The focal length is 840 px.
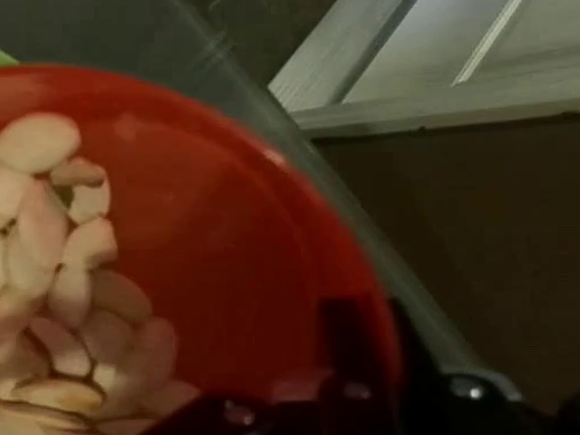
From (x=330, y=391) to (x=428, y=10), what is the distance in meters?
1.31

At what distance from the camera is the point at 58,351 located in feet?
0.60

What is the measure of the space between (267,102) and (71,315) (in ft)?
0.64

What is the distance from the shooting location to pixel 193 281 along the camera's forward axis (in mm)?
182

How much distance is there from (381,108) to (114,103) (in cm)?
90.6

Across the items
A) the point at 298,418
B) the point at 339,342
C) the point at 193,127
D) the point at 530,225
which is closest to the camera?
the point at 298,418

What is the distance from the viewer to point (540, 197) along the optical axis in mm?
810

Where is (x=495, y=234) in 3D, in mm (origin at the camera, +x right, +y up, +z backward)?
(192, -17, -815)

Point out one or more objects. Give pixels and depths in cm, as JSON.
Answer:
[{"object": "red bowl", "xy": [210, 209], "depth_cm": 17.7}]

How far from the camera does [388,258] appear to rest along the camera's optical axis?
0.40m

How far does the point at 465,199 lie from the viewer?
87.4cm

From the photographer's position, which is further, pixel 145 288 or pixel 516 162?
pixel 516 162

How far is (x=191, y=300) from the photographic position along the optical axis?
18.3 centimetres

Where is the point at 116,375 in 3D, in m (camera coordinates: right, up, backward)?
(-0.039, -0.036, -0.185)

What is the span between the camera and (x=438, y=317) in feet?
1.38

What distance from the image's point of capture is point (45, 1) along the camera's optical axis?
0.979 feet

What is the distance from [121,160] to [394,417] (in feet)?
0.28

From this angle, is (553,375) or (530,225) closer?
(553,375)
